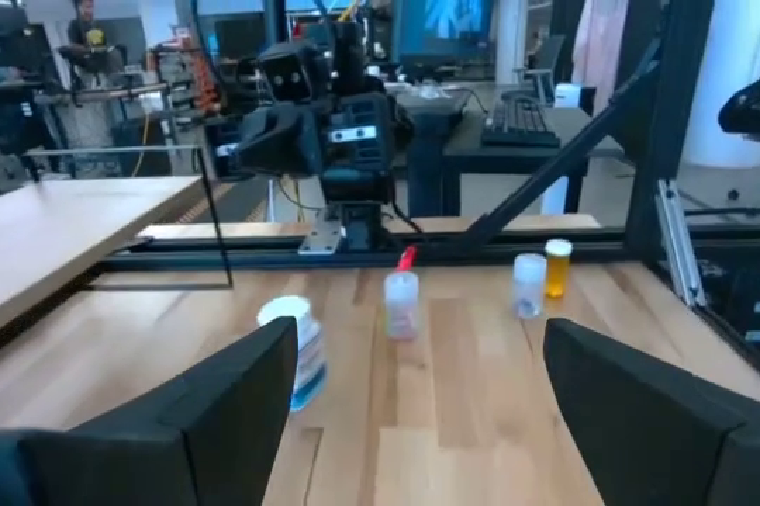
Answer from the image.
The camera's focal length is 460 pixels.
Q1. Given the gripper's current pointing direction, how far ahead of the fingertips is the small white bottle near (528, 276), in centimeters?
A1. Still 32.9 cm.

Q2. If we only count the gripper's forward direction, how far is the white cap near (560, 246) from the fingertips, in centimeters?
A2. Around 37.3 cm forward.

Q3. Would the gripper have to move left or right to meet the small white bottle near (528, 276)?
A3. Looks like right.

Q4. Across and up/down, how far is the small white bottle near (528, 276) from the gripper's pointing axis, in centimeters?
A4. It's 13.7 cm to the right and 11.9 cm down in the gripper's frame.

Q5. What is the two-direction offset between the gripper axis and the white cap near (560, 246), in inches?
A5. Aligning the claw with the white cap near (560, 246) in the tool frame takes 7.2 in to the right and 4.0 in down.

